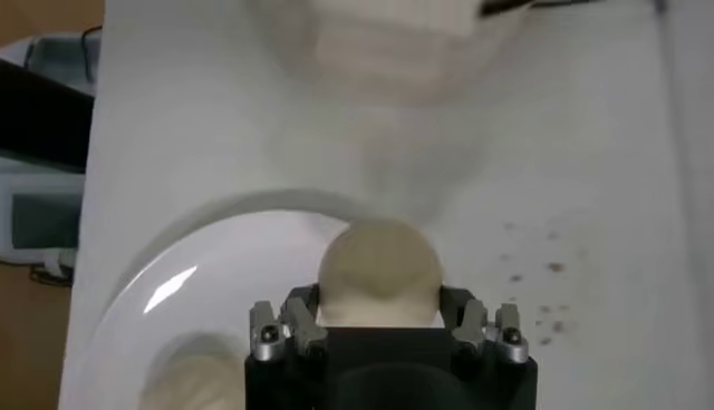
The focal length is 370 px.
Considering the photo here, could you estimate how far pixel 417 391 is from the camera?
0.126 meters

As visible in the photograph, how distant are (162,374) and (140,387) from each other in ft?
0.066

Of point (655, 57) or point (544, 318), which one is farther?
point (655, 57)

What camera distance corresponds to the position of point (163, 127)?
1.147ft

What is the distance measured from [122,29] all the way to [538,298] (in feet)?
1.608

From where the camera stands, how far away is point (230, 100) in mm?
358

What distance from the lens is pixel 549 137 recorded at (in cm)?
37.9

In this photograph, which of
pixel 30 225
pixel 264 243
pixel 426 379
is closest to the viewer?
pixel 426 379

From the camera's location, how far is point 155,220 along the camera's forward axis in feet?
1.105

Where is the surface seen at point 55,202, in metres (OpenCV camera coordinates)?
(-0.698, -0.010, 0.825)

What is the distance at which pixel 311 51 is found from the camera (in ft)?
1.215

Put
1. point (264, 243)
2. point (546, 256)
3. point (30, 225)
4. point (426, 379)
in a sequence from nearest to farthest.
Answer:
point (426, 379) → point (264, 243) → point (546, 256) → point (30, 225)

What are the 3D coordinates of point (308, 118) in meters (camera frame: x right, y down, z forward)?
(-0.052, -0.087, 0.361)

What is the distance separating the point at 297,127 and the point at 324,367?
0.264 metres

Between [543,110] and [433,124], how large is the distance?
0.397 ft

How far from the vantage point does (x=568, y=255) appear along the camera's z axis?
0.364 m

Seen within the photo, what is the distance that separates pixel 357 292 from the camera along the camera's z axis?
0.215 metres

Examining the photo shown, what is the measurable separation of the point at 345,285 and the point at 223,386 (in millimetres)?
187

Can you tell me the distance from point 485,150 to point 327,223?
17.8 cm

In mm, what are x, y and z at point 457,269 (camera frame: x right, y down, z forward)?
(94, 60, 353)

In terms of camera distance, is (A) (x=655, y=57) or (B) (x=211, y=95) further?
(A) (x=655, y=57)

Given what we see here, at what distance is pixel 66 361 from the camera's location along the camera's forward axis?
31.6 centimetres

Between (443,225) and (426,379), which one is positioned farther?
(443,225)
